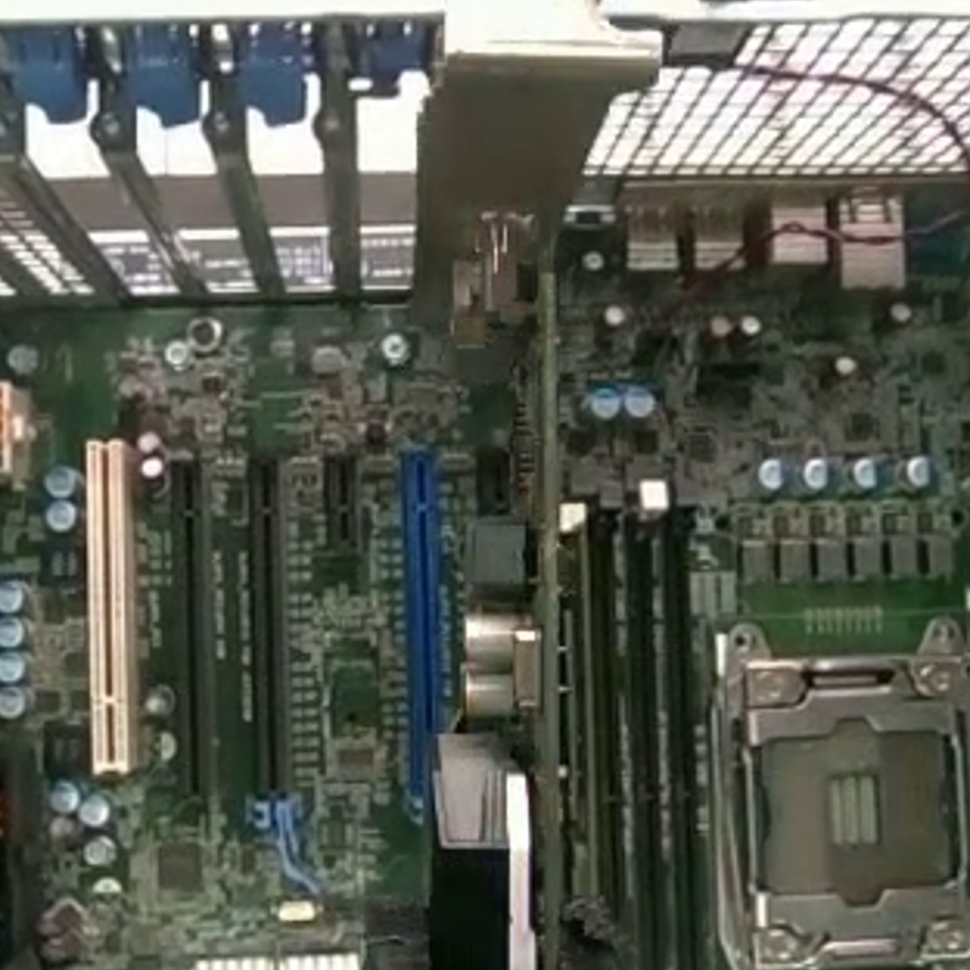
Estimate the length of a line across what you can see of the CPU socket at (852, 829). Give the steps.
Real span ≈ 8.4 cm
Opposite edges: (842, 657), (861, 964)
Span in pixels = sqrt((861 - 842)^2 + (964 - 657)^2) = 308 px
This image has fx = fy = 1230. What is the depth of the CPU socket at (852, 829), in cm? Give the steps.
Depth = focal length * real span / span in pixels = 1230 * 8.4 / 308 = 33.5 cm
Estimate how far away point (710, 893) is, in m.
0.333
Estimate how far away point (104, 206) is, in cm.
26.0
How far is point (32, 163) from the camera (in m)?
0.234
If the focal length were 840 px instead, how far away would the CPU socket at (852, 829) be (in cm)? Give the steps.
Depth = focal length * real span / span in pixels = 840 * 8.4 / 308 = 22.9 cm
